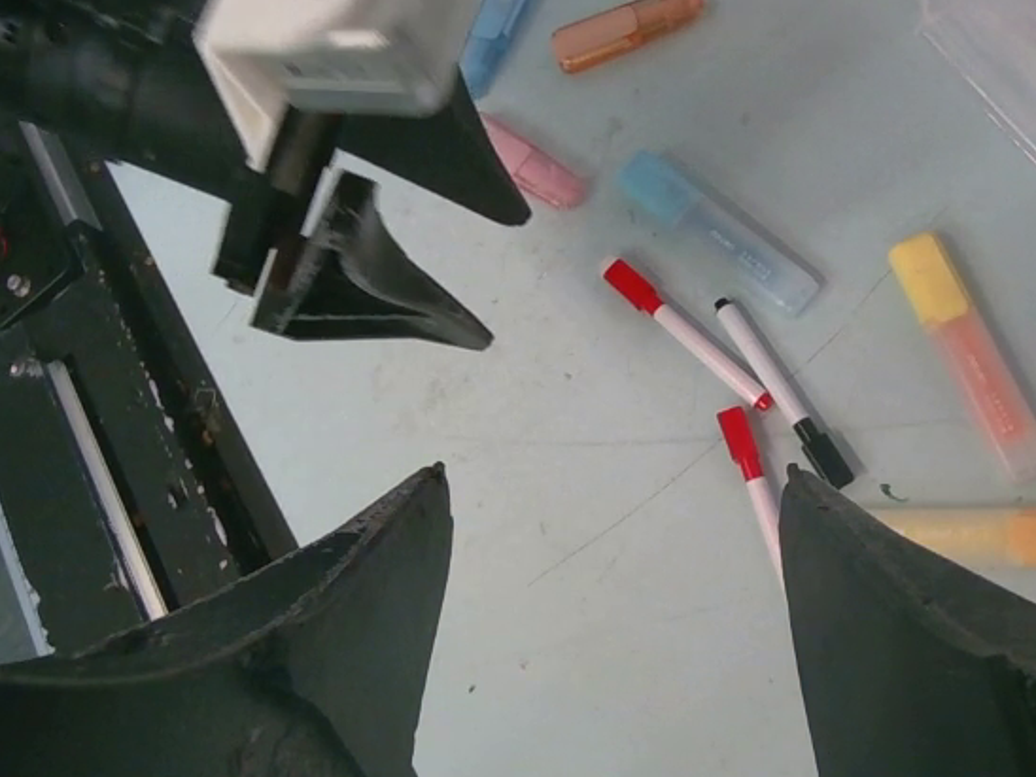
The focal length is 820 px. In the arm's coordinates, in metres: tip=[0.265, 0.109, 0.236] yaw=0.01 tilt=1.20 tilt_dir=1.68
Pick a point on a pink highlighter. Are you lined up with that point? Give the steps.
Pink highlighter: at (547, 180)
Going straight down, the gripper lands at: (750, 577)
Offset right in the image ~ -0.095 m
Offset up in the image ~ 0.205 m
Image right, in the arm's axes = (cos(yaw), sin(yaw)) = (cos(0.01), sin(0.01)) = (1.000, 0.010)
Image up, in the arm's axes = (-sin(yaw), cos(yaw)) = (-0.010, 1.000)
Move = offset right * image right + offset up * image up = -0.095 * (1.000, 0.010) + 0.205 * (-0.010, 1.000) = (-0.097, 0.204) m
New position = tip + move = (0.265, 0.109) + (-0.097, 0.204) = (0.168, 0.313) m
Distance to move = sqrt((-0.097)**2 + 0.204**2) = 0.226 m
Lined up (within 0.02 m)? 0.226 >= 0.02, so no
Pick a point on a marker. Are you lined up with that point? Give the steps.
Marker: at (624, 278)
Going straight down, the gripper lands at: (750, 577)
Offset right in the image ~ -0.053 m
Offset up in the image ~ 0.143 m
Image right, in the arm's axes = (cos(yaw), sin(yaw)) = (cos(0.01), sin(0.01)) = (1.000, 0.010)
Image up, in the arm's axes = (-sin(yaw), cos(yaw)) = (-0.010, 1.000)
Move = offset right * image right + offset up * image up = -0.053 * (1.000, 0.010) + 0.143 * (-0.010, 1.000) = (-0.054, 0.142) m
New position = tip + move = (0.265, 0.109) + (-0.054, 0.142) = (0.211, 0.251) m
Distance to move = sqrt((-0.054)**2 + 0.142**2) = 0.152 m
Lined up (within 0.02 m)? 0.152 >= 0.02, so no
